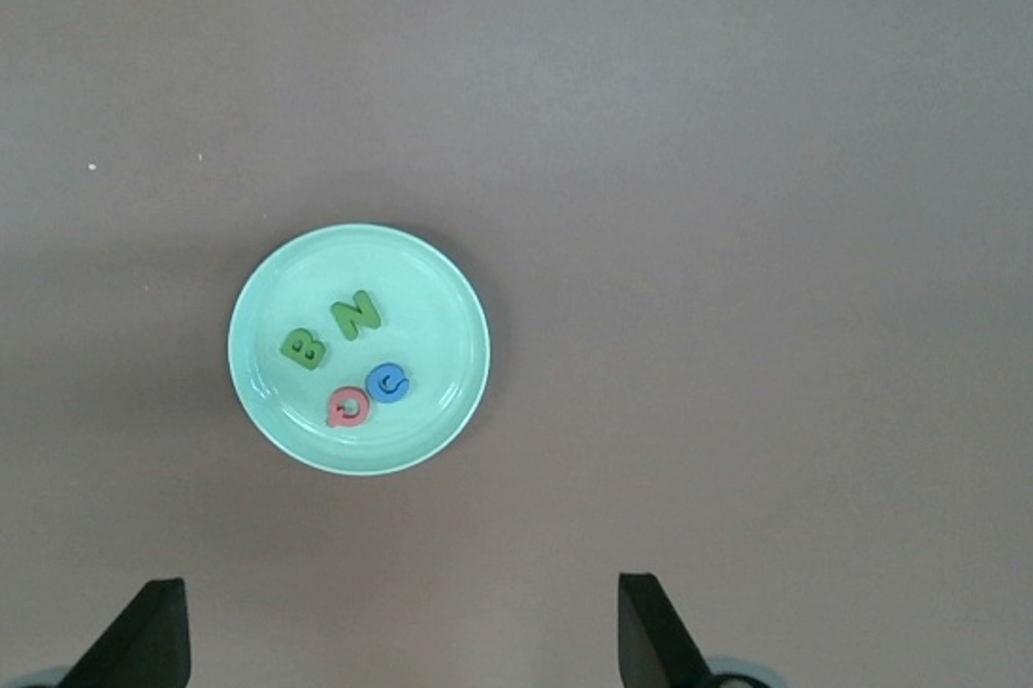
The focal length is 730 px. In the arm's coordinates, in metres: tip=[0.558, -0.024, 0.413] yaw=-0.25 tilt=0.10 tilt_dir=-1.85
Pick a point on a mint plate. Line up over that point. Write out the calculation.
Mint plate: at (409, 293)
Where the gripper would land: (432, 285)
Offset right in the picture: about -0.018 m
Offset up in the picture: about -0.007 m
Picture right, in the arm's axes = (cos(yaw), sin(yaw)) = (cos(-0.25), sin(-0.25)) = (0.969, -0.247)
Picture up, in the arm's axes = (-sin(yaw), cos(yaw)) = (0.247, 0.969)
Move = offset right * picture right + offset up * picture up = -0.018 * (0.969, -0.247) + (-0.007) * (0.247, 0.969) = (-0.019, -0.002) m
Goal = tip + move = (0.558, -0.024) + (-0.019, -0.002) = (0.539, -0.026) m
Distance to move = sqrt((-0.019)^2 + (-0.002)^2) = 0.019 m
Lined up to begin with (within 0.02 m)? 0.019 < 0.02, so yes
